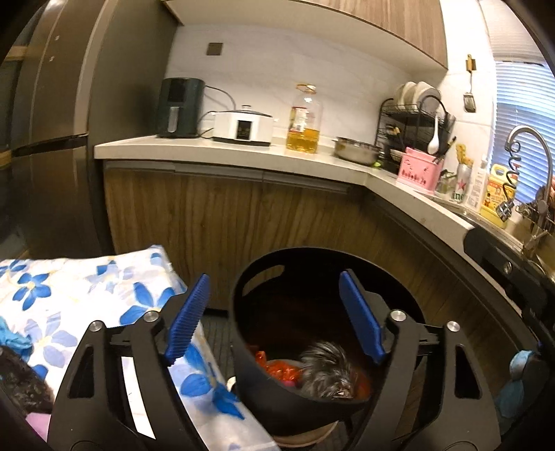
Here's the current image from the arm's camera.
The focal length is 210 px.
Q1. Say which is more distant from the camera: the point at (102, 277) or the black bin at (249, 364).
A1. The point at (102, 277)

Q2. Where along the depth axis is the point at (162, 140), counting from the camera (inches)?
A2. Roughly 27.7 inches

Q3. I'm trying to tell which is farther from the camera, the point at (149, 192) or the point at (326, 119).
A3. The point at (326, 119)

